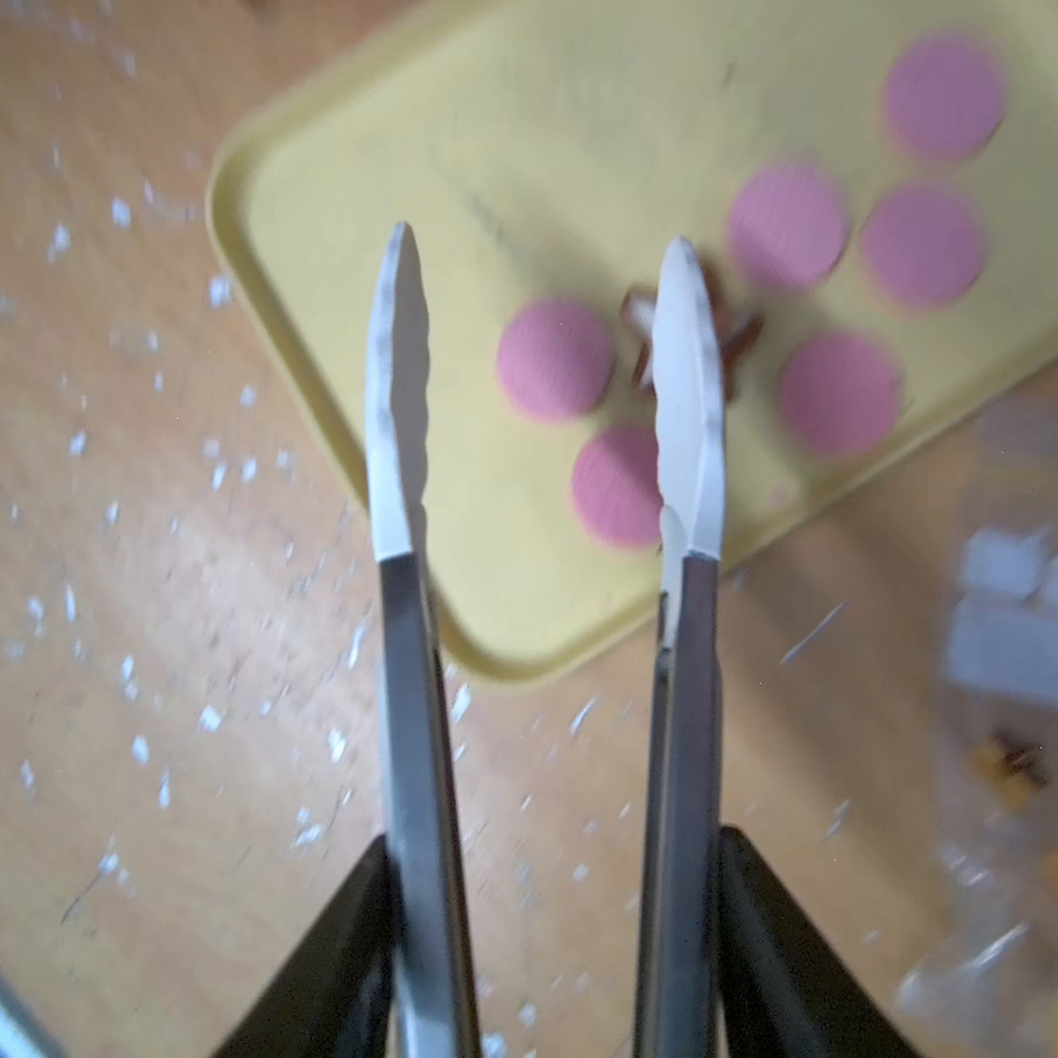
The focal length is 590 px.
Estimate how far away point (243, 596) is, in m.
0.22
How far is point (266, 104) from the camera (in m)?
0.23
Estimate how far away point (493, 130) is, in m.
0.22
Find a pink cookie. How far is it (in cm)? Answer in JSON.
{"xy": [559, 343], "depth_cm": 21.8}
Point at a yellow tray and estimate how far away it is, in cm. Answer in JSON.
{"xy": [559, 130], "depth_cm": 22.2}
